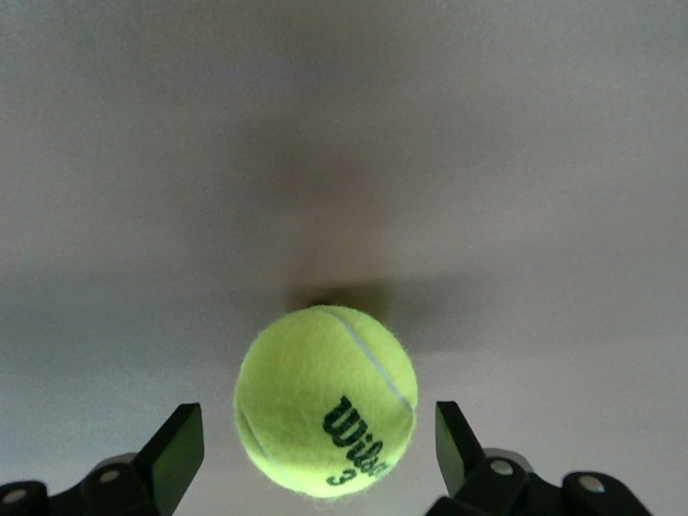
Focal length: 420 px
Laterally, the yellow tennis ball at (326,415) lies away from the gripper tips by 0.4 cm to the right.
